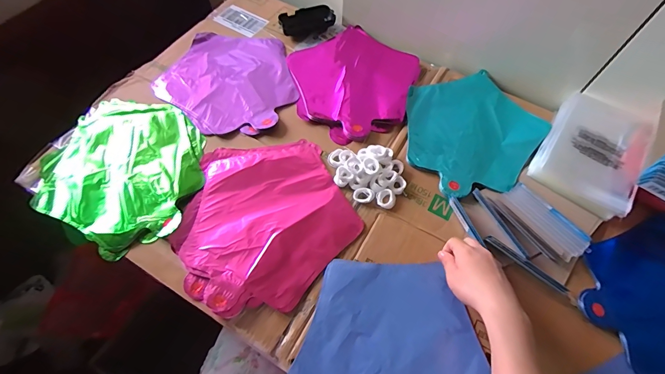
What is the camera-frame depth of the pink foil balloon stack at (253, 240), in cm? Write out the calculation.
Opposite edges: (171, 234), (359, 234)
Real size across the line of sight ≈ 26.8 cm
Apparent size = 359 - 171 = 188 px
Focal length ≈ 340 px
Distance = focal length * real size / apparent size = 340 * 26.8 / 188 = 48.5 cm
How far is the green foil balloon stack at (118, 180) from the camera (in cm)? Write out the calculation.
Opposite edges: (178, 108), (85, 239)
Real size across the line of sight ≈ 24.3 cm
Apparent size = sqrt((178 - 85)^2 + (239 - 108)^2) = 161 px
Distance = focal length * real size / apparent size = 340 * 24.3 / 161 = 51.3 cm
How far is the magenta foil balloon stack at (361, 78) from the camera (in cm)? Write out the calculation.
Opposite edges: (286, 64), (420, 64)
Real size across the line of sight ≈ 23.9 cm
Apparent size = 420 - 286 = 134 px
Distance = focal length * real size / apparent size = 340 * 23.9 / 134 = 60.6 cm
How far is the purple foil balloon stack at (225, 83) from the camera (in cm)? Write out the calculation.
Opposite edges: (152, 89), (297, 89)
Real size across the line of sight ≈ 25.7 cm
Apparent size = 297 - 152 = 145 px
Distance = focal length * real size / apparent size = 340 * 25.7 / 145 = 60.3 cm
